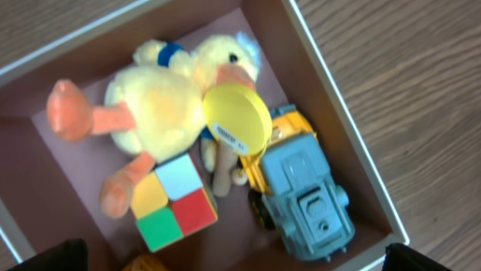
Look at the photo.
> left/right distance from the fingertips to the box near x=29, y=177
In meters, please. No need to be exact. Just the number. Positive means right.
-0.13
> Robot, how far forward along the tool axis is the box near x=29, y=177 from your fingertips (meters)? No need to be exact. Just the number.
0.09
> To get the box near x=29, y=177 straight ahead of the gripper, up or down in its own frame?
down
